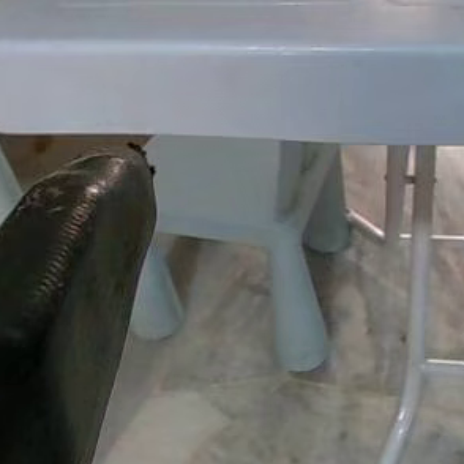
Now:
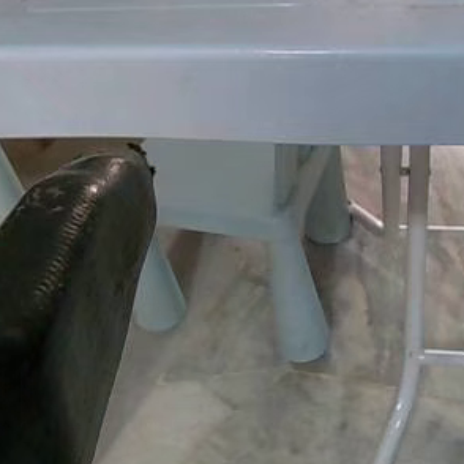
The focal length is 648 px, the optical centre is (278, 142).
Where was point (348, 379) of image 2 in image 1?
[347, 389]
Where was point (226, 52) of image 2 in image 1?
[268, 49]
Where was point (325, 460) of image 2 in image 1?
out of view
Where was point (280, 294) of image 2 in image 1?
[280, 302]
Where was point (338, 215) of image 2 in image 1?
[337, 223]
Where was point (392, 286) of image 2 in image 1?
[391, 295]
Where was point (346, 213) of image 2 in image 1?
[345, 222]
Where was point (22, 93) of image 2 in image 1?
[55, 88]
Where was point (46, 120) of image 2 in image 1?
[78, 116]
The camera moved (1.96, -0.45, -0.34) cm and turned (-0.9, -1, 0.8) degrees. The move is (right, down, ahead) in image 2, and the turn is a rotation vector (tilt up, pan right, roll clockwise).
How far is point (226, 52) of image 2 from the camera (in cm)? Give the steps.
Match in image 1: (268, 49)
Lens distortion: small
Corrected for the turn = (268, 49) rotated by (0.9, 1, -0.8) degrees = (278, 39)
Disparity in x = 278 − 226 = 52 px
Pixels from centre = 278 − 278 = 0 px
Depth = (focal length × move right − pixels from centre × move ahead) / disparity = (648 × 1.96 − 0 × (-0.34)) / 52 = (1270.08 − 0) / 52 = 1270.08 / 52 = 24.4 cm
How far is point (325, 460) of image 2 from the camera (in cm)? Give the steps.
Match in image 1: out of view, so can't triangulate
Depth ≈ 83.7 cm
